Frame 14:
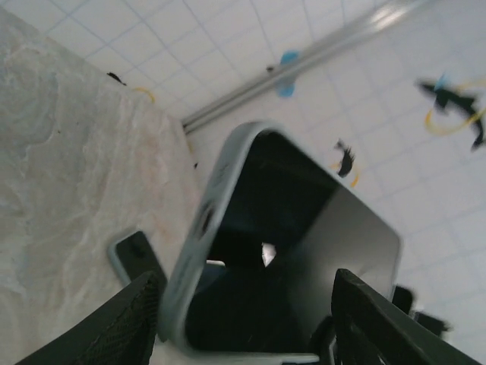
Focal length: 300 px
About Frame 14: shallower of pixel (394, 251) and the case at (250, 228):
case at (250, 228)
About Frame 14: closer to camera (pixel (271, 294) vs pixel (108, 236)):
pixel (271, 294)
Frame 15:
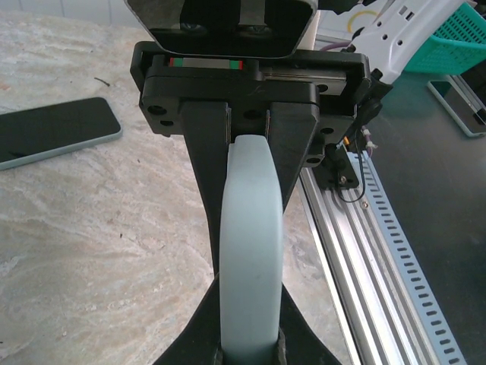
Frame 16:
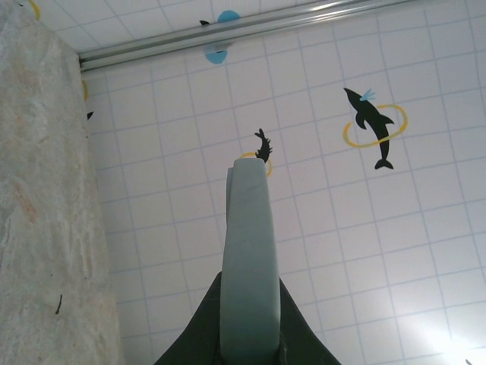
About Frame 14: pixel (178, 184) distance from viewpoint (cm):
60.9
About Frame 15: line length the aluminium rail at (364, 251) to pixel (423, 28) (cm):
27.9
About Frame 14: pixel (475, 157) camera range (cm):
55.8
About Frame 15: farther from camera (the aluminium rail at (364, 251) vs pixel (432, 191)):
pixel (432, 191)
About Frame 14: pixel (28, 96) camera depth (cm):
36.5
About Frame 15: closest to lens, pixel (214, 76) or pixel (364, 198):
pixel (214, 76)
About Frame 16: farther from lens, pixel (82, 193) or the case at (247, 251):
pixel (82, 193)
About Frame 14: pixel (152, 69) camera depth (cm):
59.9
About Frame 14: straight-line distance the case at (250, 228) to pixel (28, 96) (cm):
40.3
